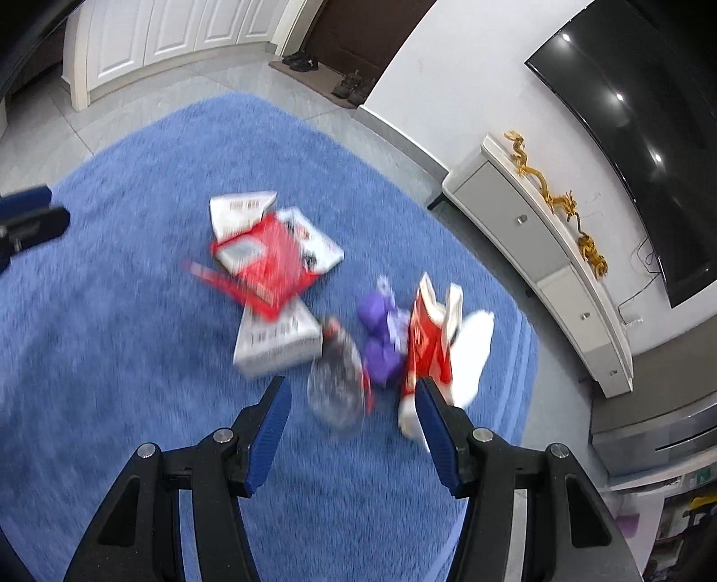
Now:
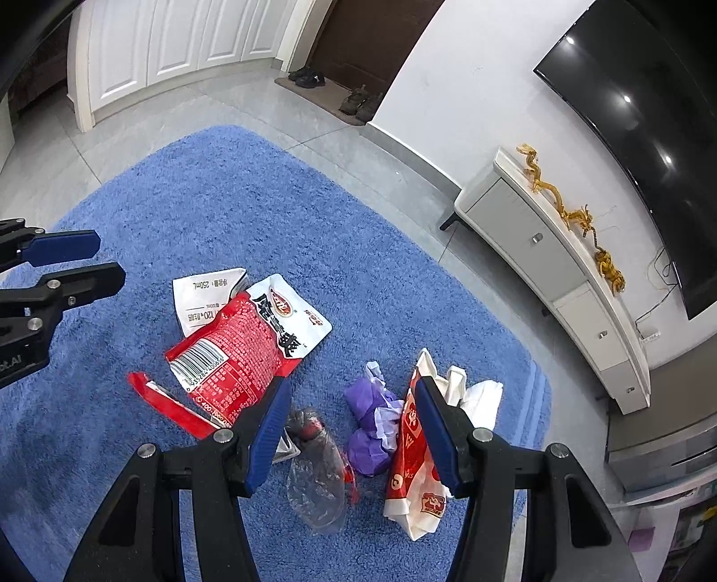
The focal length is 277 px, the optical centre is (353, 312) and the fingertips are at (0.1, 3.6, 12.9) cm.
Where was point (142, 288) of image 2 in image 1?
[169, 216]
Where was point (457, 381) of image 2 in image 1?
[455, 299]
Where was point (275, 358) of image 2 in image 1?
[301, 266]
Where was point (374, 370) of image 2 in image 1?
[383, 285]
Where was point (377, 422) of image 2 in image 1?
[389, 328]
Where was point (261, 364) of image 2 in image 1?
[291, 265]
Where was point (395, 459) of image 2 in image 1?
[407, 361]
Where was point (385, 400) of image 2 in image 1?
[395, 309]
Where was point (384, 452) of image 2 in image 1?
[397, 356]
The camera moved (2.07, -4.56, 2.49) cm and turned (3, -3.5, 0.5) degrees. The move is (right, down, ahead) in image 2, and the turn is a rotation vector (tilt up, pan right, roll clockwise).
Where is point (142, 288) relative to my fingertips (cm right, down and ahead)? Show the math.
In image 1: (169, 216)
Lens distortion: too large to triangulate
Depth ~ 15.3 cm
Right of the camera ~ -14.9 cm
Down from the camera ~ -1.7 cm
Offset = (right, down, depth) - fingertips = (-14.9, -1.7, 15.3) - (0.1, 3.6, 12.9) = (-15.0, -5.3, 2.4) cm
Would closing now pinch that exact spot? no
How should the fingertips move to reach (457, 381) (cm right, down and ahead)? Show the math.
In image 1: (455, 299)
Lens distortion: too large to triangulate
Depth ~ 16.9 cm
Right of the camera ~ 6.8 cm
Down from the camera ~ 4.5 cm
Offset = (right, down, depth) - fingertips = (6.8, 4.5, 16.9) - (0.1, 3.6, 12.9) = (6.7, 0.9, 4.0) cm
Would closing now pinch that exact spot? no
